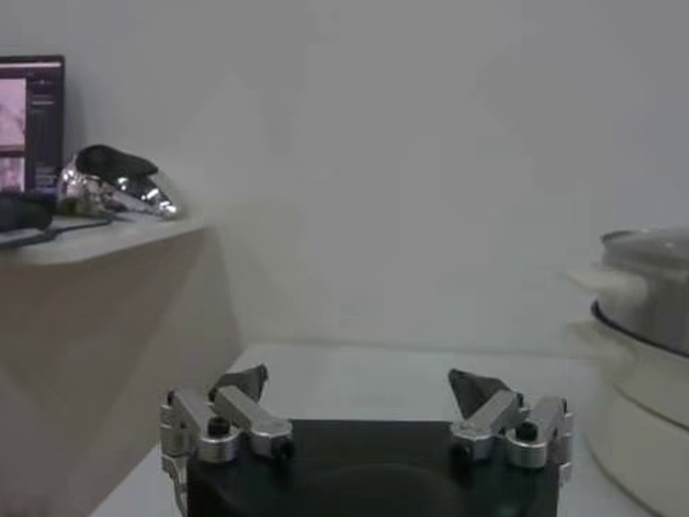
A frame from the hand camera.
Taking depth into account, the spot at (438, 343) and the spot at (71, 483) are 796 millimetres apart.
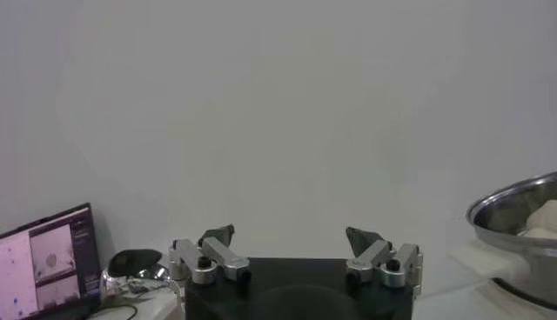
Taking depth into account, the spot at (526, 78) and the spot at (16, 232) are 1308 millimetres apart.
